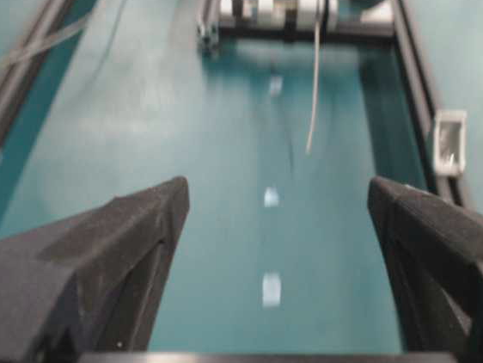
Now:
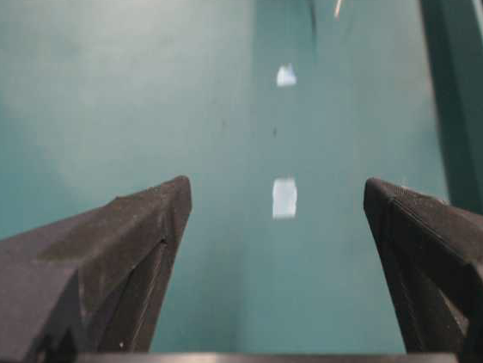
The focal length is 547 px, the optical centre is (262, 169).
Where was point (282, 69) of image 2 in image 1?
[268, 191]
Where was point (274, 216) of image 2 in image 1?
[263, 304]
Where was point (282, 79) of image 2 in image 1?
[268, 201]
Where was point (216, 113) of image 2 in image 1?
[220, 228]
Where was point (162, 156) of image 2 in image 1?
[182, 261]
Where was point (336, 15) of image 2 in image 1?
[308, 148]
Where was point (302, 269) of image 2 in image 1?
[286, 342]
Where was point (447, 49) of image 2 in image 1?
[391, 173]
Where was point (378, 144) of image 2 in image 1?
[340, 248]
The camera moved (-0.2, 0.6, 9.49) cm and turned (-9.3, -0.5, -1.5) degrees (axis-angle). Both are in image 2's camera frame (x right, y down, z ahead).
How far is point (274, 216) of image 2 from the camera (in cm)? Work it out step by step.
Same point in image 1: (263, 304)
Lens distortion: small
Without the rotation = (263, 304) rotated by (9.3, 0.5, 1.5) degrees = (265, 213)
Parallax in x = 265 - 274 = -9 px, too small to triangulate
Estimated depth ≈ 23.0 cm
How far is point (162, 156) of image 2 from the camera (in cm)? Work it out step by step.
Same point in image 1: (182, 261)
Lens distortion: small
Without the rotation = (182, 261) rotated by (9.3, 0.5, 1.5) degrees = (187, 169)
Parallax in x = 187 - 162 = 25 px
Pixels from centre = 187 - 262 = -75 px
Depth = (focal length * move right - pixels from centre * move ahead) / parallax = (547 * (-0.2) - (-75) * 9.49) / 25 = (-109.4 - (-711.75)) / 25 = 602.35 / 25 = 24.1 cm
